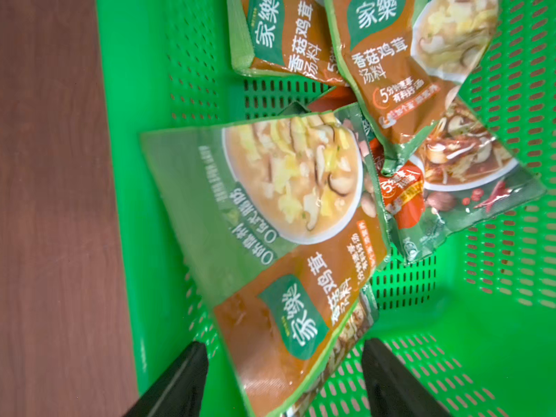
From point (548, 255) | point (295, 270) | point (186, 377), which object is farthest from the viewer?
point (548, 255)

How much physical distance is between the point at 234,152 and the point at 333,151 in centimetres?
5.9

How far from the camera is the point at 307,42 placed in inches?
6.27

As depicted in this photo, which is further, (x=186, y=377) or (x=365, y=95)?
(x=365, y=95)

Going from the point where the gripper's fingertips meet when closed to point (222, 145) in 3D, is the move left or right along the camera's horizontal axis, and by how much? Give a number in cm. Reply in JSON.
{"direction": "left", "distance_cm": 2.7}

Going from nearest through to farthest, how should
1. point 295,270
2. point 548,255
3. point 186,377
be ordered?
point 186,377, point 295,270, point 548,255

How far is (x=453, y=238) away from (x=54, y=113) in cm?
32.7

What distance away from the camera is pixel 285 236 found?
109 millimetres

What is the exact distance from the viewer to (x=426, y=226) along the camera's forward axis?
0.171 metres

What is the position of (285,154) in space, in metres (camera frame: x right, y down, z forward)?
(0.004, -0.025, 0.115)

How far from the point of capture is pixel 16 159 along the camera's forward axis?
0.166 m

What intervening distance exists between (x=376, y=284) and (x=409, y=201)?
75 mm

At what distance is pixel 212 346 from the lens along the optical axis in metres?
0.115

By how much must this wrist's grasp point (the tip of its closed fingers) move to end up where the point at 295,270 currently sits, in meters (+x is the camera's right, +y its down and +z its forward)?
(0.004, -0.025, 0.015)

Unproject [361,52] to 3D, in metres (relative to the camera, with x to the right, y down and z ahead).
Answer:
(0.055, -0.096, 0.153)

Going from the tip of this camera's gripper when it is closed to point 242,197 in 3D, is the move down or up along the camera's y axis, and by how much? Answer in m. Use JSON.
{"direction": "up", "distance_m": 0.057}

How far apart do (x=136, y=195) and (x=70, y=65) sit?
6.16 inches

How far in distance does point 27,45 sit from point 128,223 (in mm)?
182

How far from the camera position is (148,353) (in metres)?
0.079

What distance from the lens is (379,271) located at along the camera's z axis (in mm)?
200

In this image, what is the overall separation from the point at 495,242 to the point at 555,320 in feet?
0.184

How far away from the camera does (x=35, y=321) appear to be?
173 millimetres

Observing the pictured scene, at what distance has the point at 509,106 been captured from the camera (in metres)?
0.167

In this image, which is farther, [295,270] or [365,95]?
[365,95]

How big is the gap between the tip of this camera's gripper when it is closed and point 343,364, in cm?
11.1

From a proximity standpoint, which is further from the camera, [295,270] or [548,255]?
[548,255]

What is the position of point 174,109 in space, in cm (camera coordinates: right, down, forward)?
(-4.5, -4.0, 10.5)
